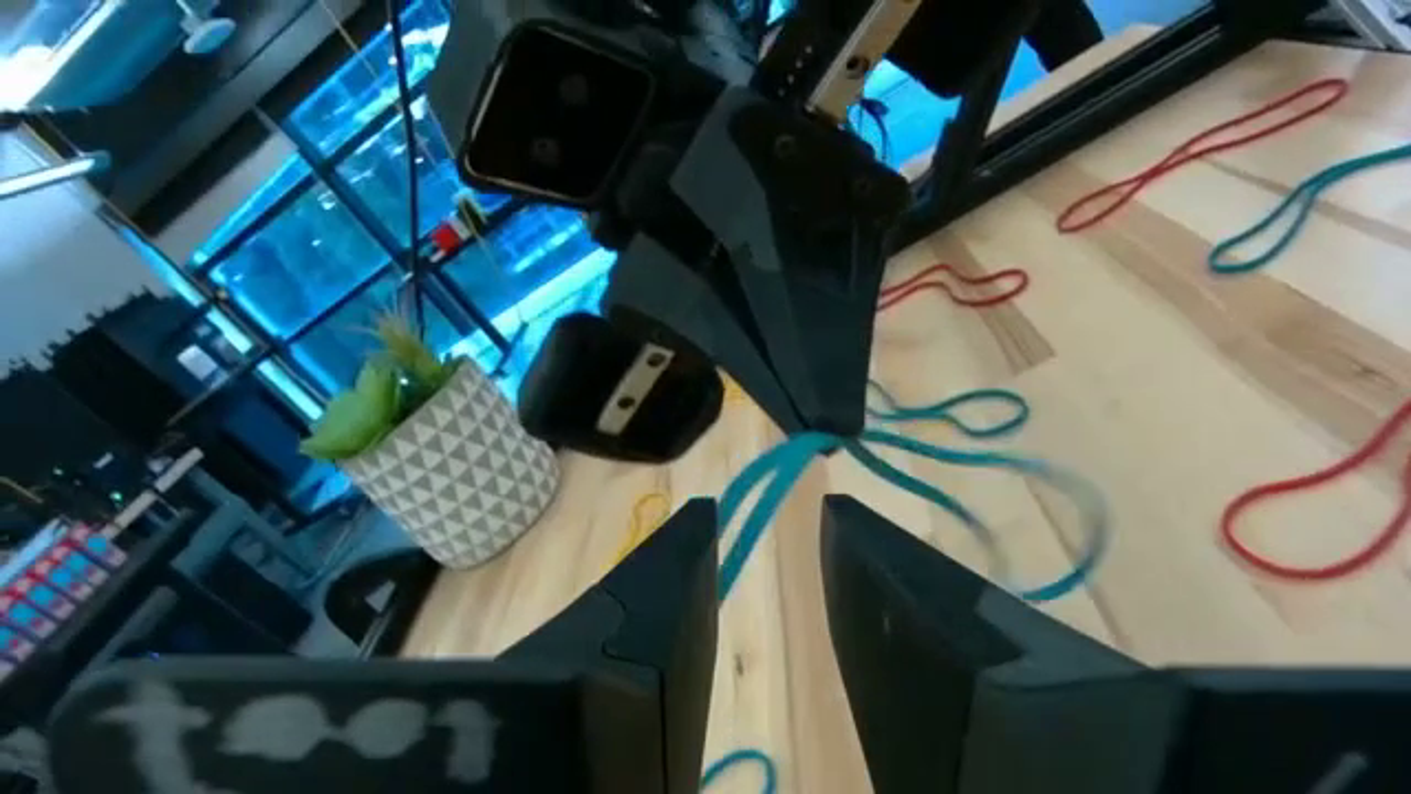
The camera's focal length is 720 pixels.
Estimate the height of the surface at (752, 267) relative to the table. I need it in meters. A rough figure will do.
0.18 metres.
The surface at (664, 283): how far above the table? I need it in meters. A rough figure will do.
0.18 metres.
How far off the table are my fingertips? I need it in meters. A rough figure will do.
0.16 metres.
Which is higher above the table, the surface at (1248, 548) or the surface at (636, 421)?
The surface at (636, 421).
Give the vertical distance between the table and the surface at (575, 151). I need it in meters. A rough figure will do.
0.22 metres.
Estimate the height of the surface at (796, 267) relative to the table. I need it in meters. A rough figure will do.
0.17 metres.
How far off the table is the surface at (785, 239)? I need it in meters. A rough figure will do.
0.18 metres.
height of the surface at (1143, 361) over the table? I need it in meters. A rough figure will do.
0.00 metres.
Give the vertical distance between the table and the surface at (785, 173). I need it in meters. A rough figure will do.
0.19 metres.
